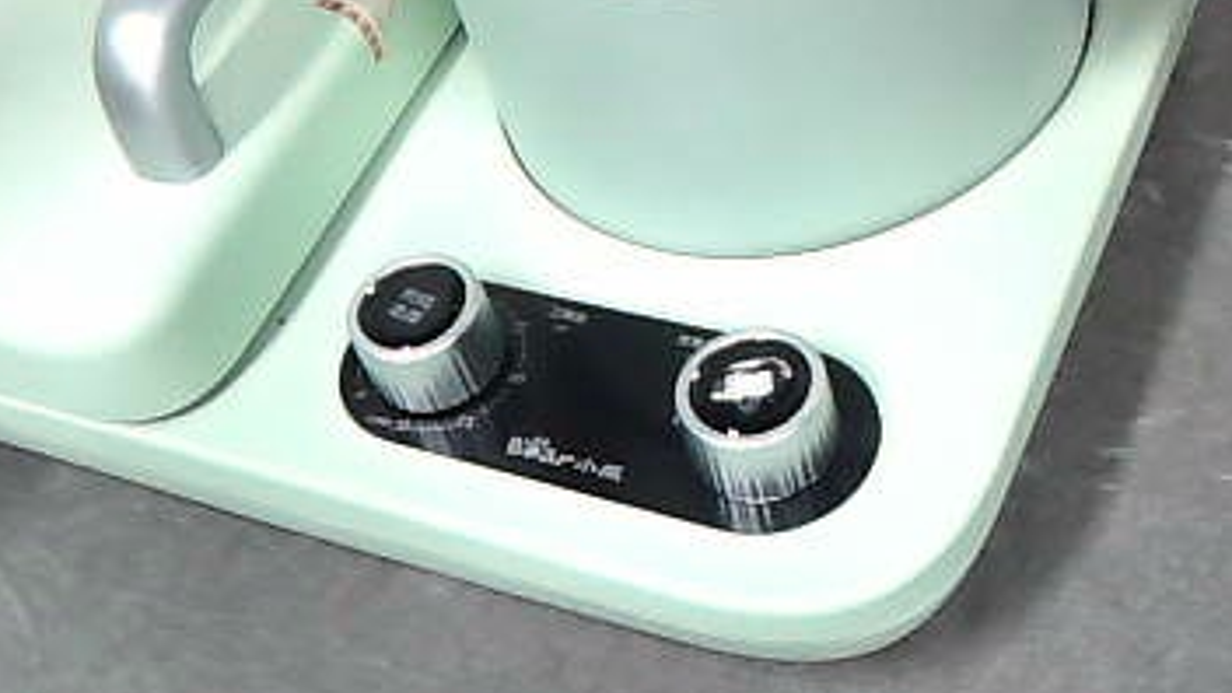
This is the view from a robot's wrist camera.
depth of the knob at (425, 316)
Approx. 0.363m.
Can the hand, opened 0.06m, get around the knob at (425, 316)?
Yes.
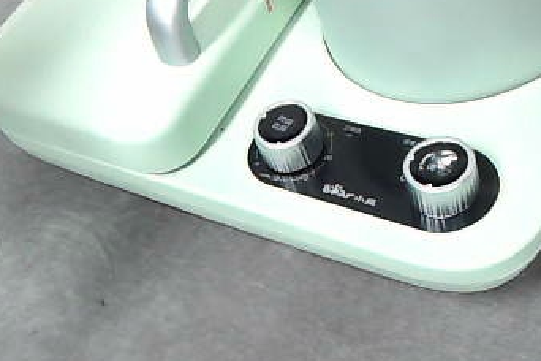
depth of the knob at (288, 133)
Approx. 0.361m.
